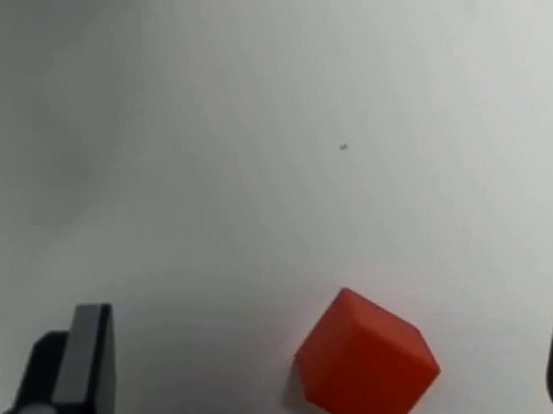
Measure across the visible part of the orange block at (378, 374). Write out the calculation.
Physical size ≈ 6.3 cm
Opposite edges: (312, 330), (417, 400)
Size in the image = sqrt((417 - 312)^2 + (400 - 330)^2) = 126 px
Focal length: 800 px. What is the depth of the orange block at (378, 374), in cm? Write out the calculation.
Distance = focal length * physical size / size in the image = 800 * 6.3 / 126 = 40.0 cm
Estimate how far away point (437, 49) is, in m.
0.40
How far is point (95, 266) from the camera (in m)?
0.44
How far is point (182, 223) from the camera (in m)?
0.43
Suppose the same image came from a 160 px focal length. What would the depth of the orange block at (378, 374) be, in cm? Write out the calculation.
Distance = focal length * physical size / size in the image = 160 * 6.3 / 126 = 8.0 cm
